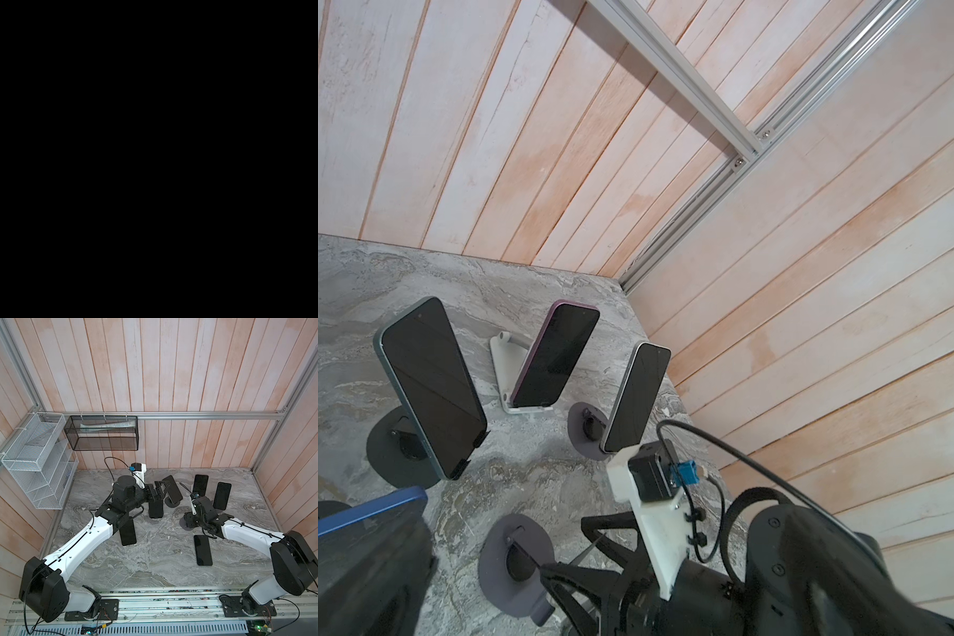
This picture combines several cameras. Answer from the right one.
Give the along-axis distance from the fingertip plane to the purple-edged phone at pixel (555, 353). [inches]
12.5 in
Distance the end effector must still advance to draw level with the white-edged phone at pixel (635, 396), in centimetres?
32.3 cm
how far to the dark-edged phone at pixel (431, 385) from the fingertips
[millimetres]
254 mm
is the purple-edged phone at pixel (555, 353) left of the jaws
yes
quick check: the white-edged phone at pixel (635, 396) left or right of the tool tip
right
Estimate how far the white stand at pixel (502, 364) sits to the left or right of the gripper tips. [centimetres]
left 13.4 cm
